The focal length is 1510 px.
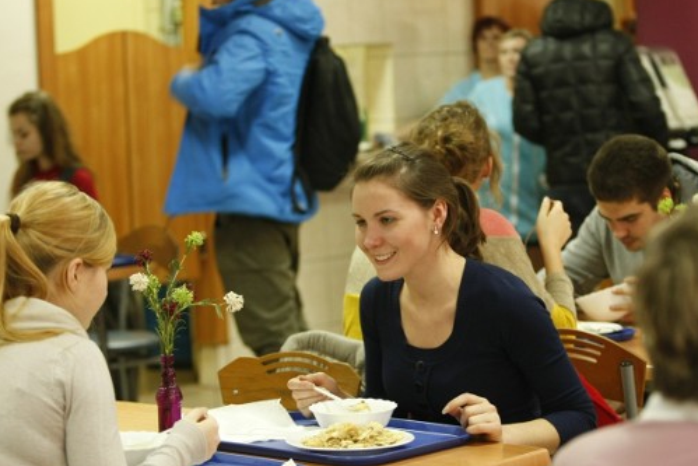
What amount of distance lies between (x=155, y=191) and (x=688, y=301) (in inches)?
247

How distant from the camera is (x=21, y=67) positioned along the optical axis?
7.18 meters

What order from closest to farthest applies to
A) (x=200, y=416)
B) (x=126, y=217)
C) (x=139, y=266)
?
(x=200, y=416), (x=139, y=266), (x=126, y=217)

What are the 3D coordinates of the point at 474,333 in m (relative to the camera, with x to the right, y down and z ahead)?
(0.27, 0.22, 3.27)

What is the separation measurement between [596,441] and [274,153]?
4973 millimetres

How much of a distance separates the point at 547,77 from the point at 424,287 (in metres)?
4.01

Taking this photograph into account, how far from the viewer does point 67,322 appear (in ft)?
9.11

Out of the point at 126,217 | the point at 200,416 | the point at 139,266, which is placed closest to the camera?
the point at 200,416

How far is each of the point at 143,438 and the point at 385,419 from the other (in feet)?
1.63

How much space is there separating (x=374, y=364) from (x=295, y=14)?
3303mm

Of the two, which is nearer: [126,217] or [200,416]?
[200,416]

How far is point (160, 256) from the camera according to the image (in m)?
6.48

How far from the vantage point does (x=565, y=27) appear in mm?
7142

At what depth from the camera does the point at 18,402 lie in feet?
8.76

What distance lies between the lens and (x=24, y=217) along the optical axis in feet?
9.39

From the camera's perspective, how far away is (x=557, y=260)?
4.39 metres

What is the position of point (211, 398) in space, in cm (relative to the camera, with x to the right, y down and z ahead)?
(-68, 82, 748)

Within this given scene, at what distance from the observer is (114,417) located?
271 centimetres

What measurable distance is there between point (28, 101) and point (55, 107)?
0.41ft

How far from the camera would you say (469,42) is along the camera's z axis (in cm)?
871

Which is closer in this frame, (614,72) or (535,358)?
(535,358)

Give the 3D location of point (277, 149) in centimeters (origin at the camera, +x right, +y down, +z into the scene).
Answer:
(-31, -37, 658)

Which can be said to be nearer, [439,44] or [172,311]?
[172,311]
